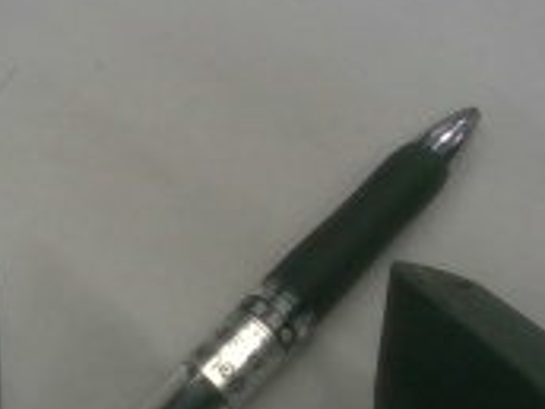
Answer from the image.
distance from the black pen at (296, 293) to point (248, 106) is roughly 5 cm
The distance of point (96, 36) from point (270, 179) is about 5 cm.
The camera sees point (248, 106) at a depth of 15 cm.
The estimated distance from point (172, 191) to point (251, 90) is 3 cm.
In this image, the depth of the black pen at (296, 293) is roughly 12 cm.
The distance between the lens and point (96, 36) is 15 cm.
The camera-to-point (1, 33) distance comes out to 15 cm.
